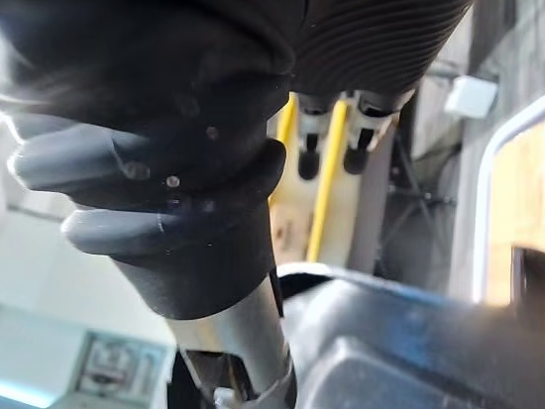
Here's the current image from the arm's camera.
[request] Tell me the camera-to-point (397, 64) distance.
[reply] 9.8 centimetres
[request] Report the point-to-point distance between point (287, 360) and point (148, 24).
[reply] 11.9 centimetres
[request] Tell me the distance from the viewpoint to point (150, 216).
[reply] 6.6 centimetres
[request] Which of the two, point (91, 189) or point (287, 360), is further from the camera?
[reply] Point (287, 360)
